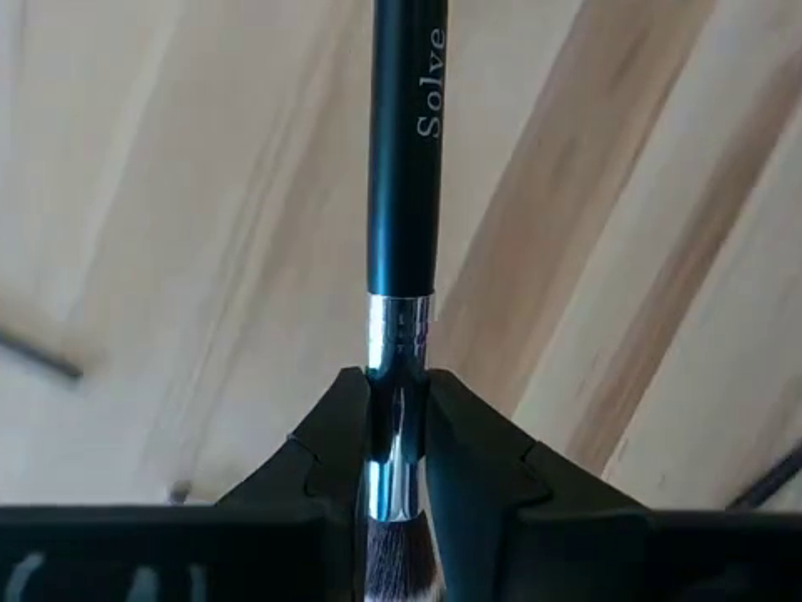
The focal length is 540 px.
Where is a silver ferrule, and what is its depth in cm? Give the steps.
Position in the image: (396, 315)
Edge pixels: (391, 521), (399, 299)
Size in the image = √((399 - 391)² + (521 - 299)²) = 222 px
Actual size ≈ 3.8 cm
Depth = focal length · actual size / size in the image = 540 · 3.8 / 222 = 9.2 cm
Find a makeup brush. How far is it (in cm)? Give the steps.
Position in the image: (390, 566)
Edge pixels: (370, 300), (430, 301)
Size in the image = √((430 - 370)² + (301 - 300)²) = 60 px
Actual size ≈ 1.0 cm
Depth = focal length · actual size / size in the image = 540 · 1.0 / 60 = 9.0 cm
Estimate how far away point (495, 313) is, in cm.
20.9
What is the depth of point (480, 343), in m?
0.210
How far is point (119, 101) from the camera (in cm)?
20.3
